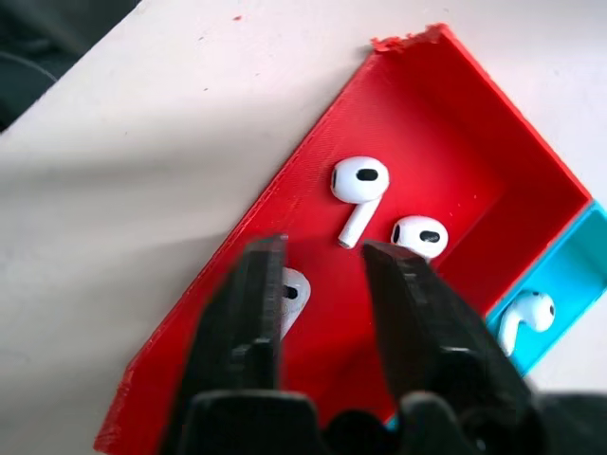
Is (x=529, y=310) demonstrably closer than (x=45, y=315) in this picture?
No

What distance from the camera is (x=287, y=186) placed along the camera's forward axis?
126 mm

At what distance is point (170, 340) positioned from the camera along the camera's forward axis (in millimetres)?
133

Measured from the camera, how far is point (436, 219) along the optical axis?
139 millimetres

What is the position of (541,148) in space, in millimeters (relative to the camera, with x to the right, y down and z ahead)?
(67, -21, 103)

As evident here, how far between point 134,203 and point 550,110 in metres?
0.152

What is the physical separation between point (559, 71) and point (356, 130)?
8.0cm

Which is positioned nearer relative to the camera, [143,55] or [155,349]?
[143,55]

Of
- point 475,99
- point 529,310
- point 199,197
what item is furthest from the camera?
point 529,310

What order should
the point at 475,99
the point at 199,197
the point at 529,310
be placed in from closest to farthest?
the point at 475,99, the point at 199,197, the point at 529,310

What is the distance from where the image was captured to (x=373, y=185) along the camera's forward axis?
117 mm

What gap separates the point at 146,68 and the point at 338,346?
11.7cm

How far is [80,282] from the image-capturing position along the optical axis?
4.92 inches

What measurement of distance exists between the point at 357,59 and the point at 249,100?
37 mm

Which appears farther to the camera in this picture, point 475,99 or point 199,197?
point 199,197

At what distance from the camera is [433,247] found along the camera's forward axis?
0.420ft

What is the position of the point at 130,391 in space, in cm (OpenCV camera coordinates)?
(-5.7, 5.7, 12.6)

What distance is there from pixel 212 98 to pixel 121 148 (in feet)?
0.106

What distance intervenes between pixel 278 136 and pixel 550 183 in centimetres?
8.7

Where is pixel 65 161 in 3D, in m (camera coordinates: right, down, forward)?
(-0.072, -0.019, 0.114)

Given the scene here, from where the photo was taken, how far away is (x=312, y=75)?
12.1 cm

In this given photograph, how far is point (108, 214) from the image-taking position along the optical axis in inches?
4.76

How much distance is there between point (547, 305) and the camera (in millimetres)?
147
